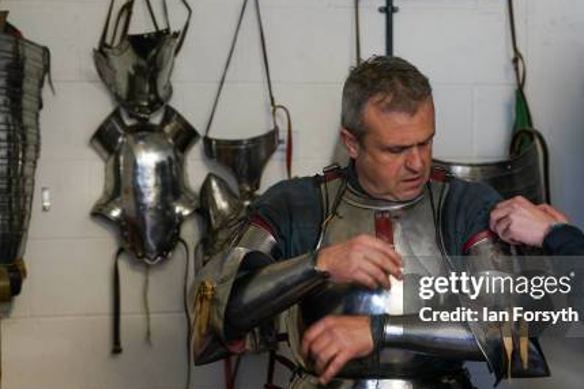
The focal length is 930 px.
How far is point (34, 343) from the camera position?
2.97 metres

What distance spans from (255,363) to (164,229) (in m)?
0.54

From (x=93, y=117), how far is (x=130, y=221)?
0.35m

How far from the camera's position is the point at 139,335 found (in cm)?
299

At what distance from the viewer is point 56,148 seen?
294cm

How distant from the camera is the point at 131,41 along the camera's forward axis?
2.85 metres

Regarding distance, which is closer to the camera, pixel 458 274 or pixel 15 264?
pixel 458 274

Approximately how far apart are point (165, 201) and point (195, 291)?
994 mm

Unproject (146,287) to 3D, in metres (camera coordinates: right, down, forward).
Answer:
(-0.46, 0.30, 2.98)

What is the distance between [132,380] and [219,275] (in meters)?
1.24

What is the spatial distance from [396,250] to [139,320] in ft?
4.31

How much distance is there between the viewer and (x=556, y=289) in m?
1.85

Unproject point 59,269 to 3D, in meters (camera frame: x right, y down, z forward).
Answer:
(-0.73, 0.24, 2.96)

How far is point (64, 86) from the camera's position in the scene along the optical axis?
2.94 meters

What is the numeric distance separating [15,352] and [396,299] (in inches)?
60.1

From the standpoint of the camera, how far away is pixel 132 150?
9.48 feet

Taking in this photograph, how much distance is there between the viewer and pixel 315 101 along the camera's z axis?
118 inches

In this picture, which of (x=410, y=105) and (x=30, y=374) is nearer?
(x=410, y=105)

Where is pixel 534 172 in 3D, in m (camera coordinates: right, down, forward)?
(0.75, -0.07, 2.86)

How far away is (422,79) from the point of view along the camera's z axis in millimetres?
1909

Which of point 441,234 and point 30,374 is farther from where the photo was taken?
point 30,374
